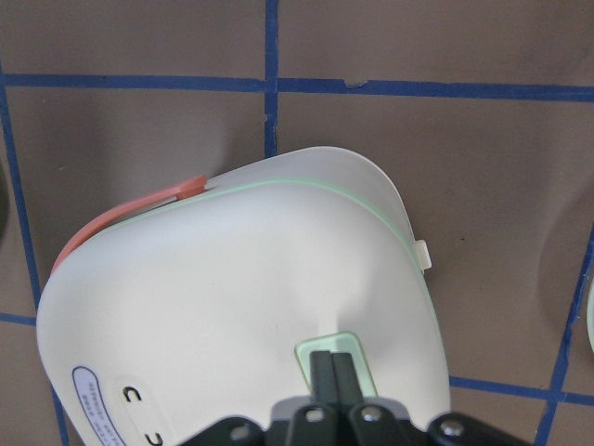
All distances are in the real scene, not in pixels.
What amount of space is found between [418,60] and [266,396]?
23.6 centimetres

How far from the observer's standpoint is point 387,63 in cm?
29.8

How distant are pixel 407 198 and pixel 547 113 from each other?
10.8 centimetres

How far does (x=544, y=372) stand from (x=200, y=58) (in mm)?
369

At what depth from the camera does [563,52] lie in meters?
0.275

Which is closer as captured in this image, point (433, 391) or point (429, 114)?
point (433, 391)

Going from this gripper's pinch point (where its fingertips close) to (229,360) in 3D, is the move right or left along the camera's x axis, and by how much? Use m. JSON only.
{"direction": "left", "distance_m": 0.040}

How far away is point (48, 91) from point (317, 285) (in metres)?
0.320

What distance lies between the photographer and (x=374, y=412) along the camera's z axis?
113mm

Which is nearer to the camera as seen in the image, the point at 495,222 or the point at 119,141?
the point at 495,222

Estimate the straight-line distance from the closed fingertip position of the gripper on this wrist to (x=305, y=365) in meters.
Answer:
0.013

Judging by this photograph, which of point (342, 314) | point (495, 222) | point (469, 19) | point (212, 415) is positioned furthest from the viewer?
point (495, 222)

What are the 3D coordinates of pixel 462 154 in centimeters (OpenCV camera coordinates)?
(11.5, -4.7, 30.7)

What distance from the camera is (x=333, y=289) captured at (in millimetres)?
161

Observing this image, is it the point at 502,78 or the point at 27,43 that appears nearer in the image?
the point at 502,78

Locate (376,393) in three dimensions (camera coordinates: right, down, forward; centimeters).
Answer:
(2.9, 6.8, 16.8)

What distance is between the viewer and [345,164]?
25.2 centimetres

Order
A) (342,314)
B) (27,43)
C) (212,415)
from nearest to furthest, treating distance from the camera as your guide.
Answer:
(342,314), (212,415), (27,43)

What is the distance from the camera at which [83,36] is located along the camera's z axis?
1.098ft

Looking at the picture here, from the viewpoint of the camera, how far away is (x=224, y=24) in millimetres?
311

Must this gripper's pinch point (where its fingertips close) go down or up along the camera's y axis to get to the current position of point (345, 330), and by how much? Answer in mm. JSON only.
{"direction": "up", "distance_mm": 18}

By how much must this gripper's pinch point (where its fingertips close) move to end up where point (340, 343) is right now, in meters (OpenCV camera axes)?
(0.003, -0.013, 0.003)

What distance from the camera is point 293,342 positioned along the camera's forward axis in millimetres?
166

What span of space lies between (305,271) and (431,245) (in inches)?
7.81

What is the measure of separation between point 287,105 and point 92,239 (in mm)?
178

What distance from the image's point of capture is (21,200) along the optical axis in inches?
15.63

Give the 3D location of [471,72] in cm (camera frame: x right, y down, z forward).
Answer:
(11.4, -10.0, 29.0)
